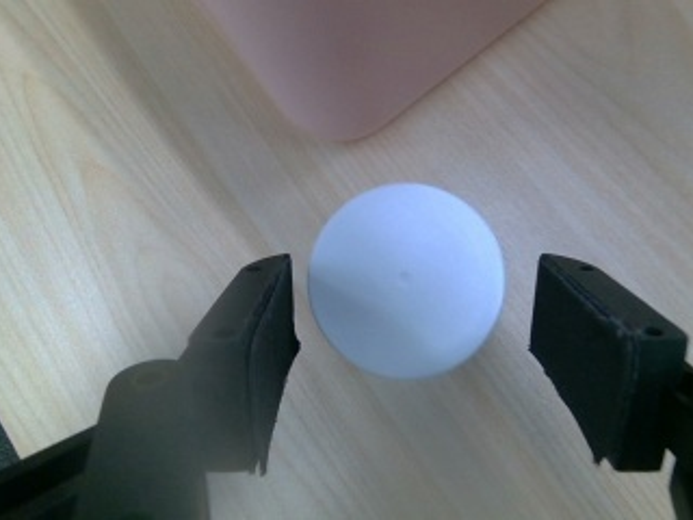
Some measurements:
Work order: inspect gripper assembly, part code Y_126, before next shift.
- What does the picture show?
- A round white object sits on a light wood-grain surface between two black gripper fingers, with part of a pink object at the top.
- Would you say the spot at column 315, row 118 sits under 40cm away from the camera? Return a boolean.
- True
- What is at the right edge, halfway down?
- A black gripper finger
- Distance of the spot at column 9, row 63 from the lens?
- 17.8cm.
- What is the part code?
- Y_126
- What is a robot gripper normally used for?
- Grasping and holding objects
